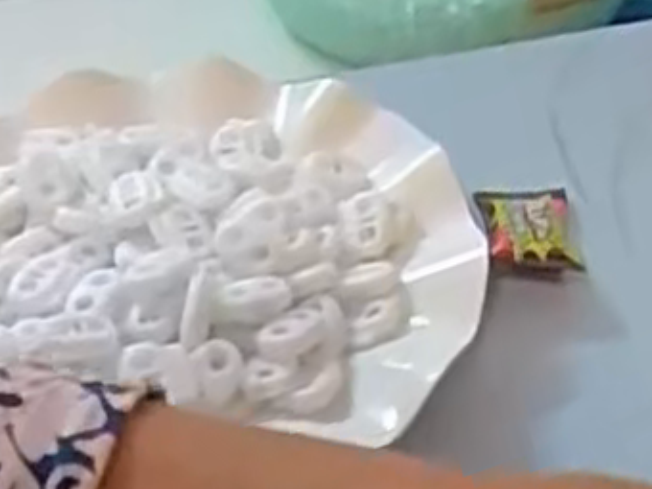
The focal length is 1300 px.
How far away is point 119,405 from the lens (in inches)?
10.77

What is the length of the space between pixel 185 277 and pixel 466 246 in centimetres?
8.9

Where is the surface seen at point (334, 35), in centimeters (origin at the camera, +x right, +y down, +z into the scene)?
(0.4, -10.5, 64.7)

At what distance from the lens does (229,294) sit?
0.374 meters

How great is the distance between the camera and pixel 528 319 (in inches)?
16.97

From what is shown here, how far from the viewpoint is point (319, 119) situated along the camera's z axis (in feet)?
1.481

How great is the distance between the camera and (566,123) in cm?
49.6

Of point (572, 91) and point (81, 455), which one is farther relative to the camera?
point (572, 91)

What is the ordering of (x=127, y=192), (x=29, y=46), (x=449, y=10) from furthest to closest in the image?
1. (x=29, y=46)
2. (x=449, y=10)
3. (x=127, y=192)

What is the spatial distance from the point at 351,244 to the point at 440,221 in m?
0.032

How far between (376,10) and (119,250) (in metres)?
0.252

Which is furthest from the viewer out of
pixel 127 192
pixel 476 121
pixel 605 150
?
pixel 476 121

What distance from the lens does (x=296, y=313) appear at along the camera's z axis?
0.377 metres

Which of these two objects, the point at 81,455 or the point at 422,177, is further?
the point at 422,177

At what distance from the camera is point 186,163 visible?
0.424 metres

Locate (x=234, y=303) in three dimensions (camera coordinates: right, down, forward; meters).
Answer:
(-0.026, 0.017, 0.373)

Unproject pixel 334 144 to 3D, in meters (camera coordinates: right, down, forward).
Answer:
(0.003, -0.034, 0.441)

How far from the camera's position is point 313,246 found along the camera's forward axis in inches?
15.71

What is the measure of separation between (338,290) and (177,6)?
42.4 cm

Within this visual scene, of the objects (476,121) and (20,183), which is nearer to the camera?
(20,183)

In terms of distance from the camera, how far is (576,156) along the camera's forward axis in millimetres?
480

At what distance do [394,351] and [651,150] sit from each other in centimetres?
14.9

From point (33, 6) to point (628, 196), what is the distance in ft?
1.380
